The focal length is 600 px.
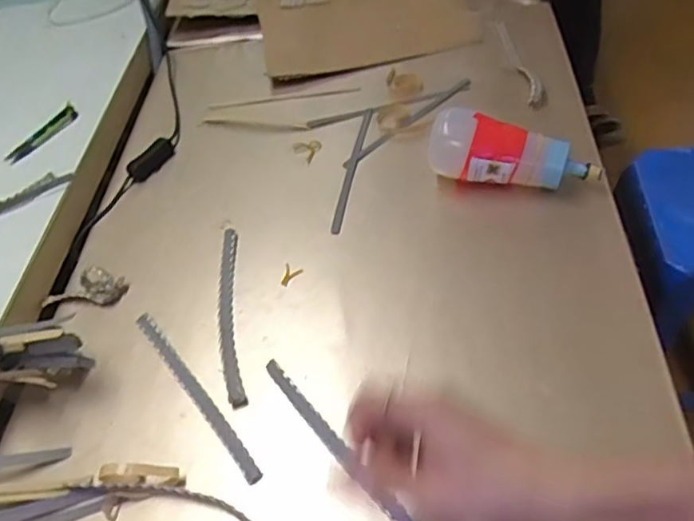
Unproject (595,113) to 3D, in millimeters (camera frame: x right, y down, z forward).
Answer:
(599, -354, 1460)

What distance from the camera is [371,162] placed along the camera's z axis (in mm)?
633

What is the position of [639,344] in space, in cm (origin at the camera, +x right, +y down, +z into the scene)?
(22.3, 6.4, 46.2)

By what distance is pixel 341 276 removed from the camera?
55.3cm

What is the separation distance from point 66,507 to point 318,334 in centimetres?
22.9

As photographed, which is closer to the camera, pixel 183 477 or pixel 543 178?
pixel 183 477

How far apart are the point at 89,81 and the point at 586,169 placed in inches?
23.49

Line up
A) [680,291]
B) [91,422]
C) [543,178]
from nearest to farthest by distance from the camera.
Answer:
[91,422]
[543,178]
[680,291]

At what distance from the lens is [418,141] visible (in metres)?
0.617

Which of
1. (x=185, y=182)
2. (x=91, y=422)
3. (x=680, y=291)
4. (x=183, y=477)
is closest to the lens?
(x=183, y=477)

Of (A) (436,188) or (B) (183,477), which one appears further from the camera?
(A) (436,188)

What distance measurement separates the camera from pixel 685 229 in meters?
0.852

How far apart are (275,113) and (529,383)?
445mm

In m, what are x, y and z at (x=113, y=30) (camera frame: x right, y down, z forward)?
(-0.325, -0.319, 0.840)

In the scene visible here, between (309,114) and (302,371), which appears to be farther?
(309,114)

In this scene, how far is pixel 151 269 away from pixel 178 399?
0.496 feet

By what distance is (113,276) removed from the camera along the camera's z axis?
585 millimetres

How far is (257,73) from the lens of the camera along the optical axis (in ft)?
2.488

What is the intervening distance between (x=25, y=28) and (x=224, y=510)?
2.469 feet

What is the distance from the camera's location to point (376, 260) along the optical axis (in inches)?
21.90

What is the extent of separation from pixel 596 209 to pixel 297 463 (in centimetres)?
35.1

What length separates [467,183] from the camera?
1.931ft

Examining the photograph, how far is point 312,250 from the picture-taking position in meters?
0.578
